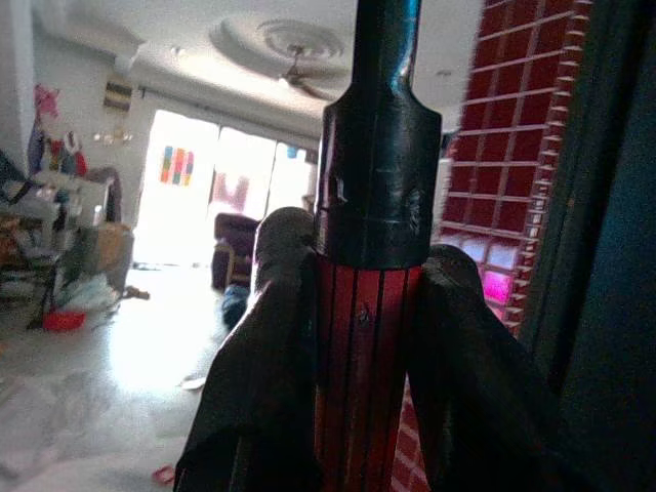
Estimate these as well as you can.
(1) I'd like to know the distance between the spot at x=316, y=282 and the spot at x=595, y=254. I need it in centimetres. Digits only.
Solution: 63.0
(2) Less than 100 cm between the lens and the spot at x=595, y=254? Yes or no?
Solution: Yes
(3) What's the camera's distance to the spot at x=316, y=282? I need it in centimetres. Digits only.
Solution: 8.0
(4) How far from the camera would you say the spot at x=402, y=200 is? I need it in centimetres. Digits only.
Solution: 7.4
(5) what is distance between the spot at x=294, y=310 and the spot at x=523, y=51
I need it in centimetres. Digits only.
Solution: 63.6
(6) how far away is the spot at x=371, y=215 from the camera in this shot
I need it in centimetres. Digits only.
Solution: 7.5
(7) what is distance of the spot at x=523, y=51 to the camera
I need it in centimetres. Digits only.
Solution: 57.6
